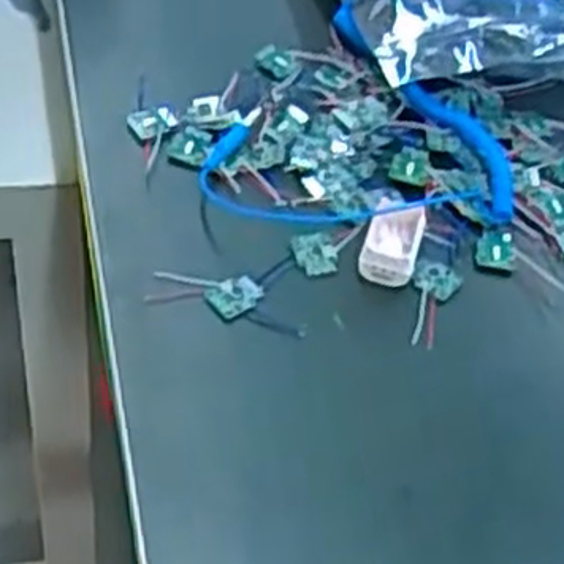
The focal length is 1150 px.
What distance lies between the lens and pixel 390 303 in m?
0.463

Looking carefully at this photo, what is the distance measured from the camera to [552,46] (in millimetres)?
547

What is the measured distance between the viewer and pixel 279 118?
52.3 centimetres

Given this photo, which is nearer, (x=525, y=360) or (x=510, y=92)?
(x=525, y=360)

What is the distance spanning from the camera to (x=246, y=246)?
1.563ft

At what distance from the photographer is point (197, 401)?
1.389 feet

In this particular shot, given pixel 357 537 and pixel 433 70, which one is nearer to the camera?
pixel 357 537

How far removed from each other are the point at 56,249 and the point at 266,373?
9.97 inches

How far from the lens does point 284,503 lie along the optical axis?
1.336ft

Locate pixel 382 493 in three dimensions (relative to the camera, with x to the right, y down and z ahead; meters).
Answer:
(0.036, 0.077, 0.417)

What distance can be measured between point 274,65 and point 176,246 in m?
0.127

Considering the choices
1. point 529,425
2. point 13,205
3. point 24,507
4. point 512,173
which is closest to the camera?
point 529,425

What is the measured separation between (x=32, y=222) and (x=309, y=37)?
0.184 meters

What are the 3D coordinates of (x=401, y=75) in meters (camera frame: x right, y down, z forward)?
(0.054, -0.093, 0.519)

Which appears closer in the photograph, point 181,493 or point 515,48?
point 181,493

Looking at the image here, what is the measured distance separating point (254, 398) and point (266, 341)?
0.091ft

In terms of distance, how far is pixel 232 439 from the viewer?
1.368ft

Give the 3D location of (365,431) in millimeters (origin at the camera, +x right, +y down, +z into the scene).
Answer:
(31, 56, 429)

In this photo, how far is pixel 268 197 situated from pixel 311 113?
53 mm

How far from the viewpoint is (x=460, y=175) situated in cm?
50.8

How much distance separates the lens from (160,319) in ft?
1.465

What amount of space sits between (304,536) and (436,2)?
0.274m

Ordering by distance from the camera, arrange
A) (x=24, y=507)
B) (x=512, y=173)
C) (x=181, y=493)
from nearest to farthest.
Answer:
1. (x=181, y=493)
2. (x=512, y=173)
3. (x=24, y=507)
